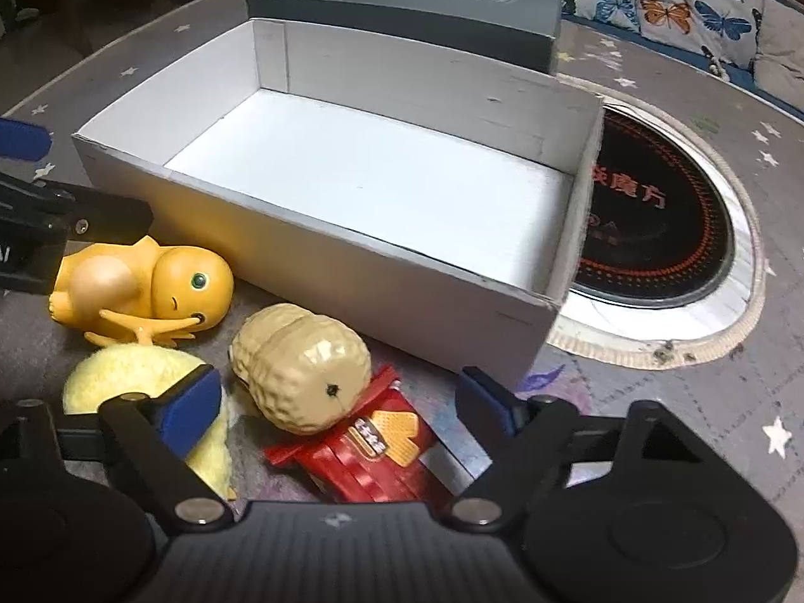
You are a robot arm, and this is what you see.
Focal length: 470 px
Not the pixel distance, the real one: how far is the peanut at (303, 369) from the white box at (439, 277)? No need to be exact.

6 centimeters

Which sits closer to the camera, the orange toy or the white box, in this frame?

the white box

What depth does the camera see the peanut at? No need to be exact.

15 centimeters

